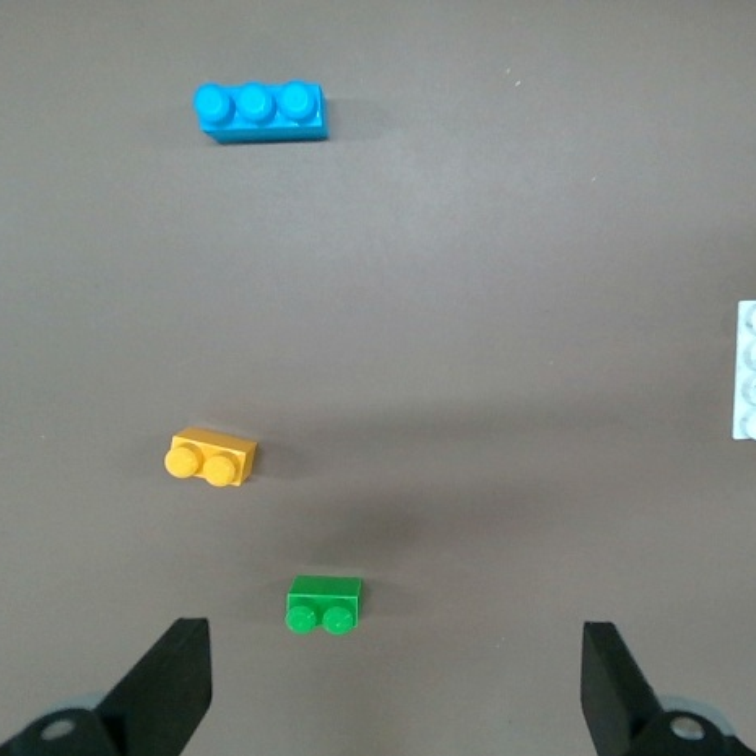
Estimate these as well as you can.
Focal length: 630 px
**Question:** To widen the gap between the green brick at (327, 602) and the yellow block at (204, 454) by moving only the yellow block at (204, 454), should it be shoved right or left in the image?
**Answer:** Left.

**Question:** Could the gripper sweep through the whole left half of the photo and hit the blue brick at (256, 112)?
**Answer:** Yes.

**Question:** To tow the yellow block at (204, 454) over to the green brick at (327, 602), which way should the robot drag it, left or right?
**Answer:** Right.

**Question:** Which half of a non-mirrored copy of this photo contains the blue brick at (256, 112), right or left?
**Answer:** Left.

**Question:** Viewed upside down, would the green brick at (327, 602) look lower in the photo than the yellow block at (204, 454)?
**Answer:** No.

